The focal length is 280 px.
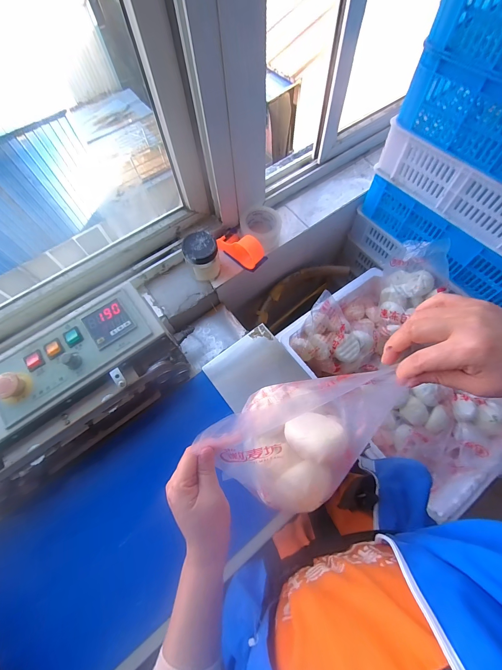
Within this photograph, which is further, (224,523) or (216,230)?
(216,230)

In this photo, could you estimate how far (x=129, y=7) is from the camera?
408 mm

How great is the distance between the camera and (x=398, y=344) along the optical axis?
0.28m

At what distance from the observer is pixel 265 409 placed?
38.0 centimetres

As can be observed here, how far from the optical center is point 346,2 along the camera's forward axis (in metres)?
0.55

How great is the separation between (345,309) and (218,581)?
29.43 inches

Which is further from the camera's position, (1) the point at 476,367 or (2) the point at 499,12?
(2) the point at 499,12

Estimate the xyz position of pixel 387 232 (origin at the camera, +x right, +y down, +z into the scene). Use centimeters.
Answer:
(41.4, -31.1, 84.3)

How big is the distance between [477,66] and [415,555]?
2.491 feet

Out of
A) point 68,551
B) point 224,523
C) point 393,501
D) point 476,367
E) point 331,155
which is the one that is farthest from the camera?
point 331,155

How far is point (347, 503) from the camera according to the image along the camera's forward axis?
0.45 m

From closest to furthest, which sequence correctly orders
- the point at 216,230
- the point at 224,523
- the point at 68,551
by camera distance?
1. the point at 224,523
2. the point at 68,551
3. the point at 216,230

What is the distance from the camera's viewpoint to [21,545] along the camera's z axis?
1.539 ft

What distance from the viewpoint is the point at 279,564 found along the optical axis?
0.37 metres

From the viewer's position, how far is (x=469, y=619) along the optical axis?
0.610 ft

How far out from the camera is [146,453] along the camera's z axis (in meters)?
0.63

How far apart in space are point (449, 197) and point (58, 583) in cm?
112.2

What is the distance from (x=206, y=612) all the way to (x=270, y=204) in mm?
860

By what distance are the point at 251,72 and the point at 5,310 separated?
0.72 m

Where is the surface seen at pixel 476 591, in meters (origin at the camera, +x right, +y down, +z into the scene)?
(0.165, 0.188, 0.204)

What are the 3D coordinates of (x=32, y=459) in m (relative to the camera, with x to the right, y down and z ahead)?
(-0.337, 0.193, 0.429)

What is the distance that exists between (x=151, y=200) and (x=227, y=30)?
1.132 feet

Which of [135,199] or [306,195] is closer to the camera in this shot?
[135,199]
